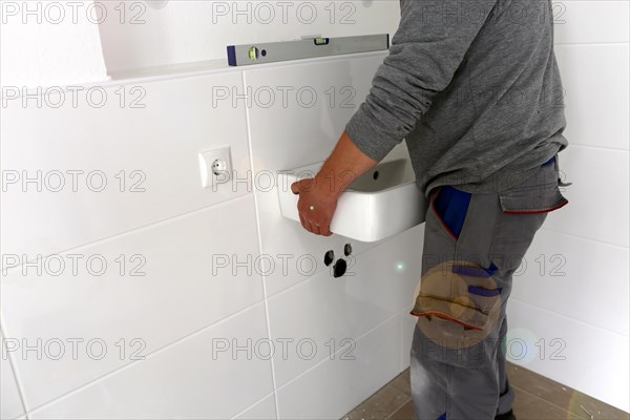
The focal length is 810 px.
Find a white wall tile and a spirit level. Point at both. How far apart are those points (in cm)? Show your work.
White wall tile: pixel (344, 303), depth ≈ 195.5 cm
Spirit level: pixel (303, 48), depth ≈ 171.5 cm
Gap in the image plane ≈ 57.5 cm
Depth gap = 195.5 - 171.5 = 24.0 cm
Straight-line distance = √(gap in the image plane² + depth gap²) = √(57.5² + 24.0²) = 62.3 cm
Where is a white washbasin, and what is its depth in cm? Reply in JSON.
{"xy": [366, 200], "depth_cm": 157.6}
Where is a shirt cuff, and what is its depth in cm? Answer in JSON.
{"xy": [371, 134], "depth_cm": 148.6}
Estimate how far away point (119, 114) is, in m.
1.45
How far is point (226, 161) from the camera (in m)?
1.61
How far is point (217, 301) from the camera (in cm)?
167.0
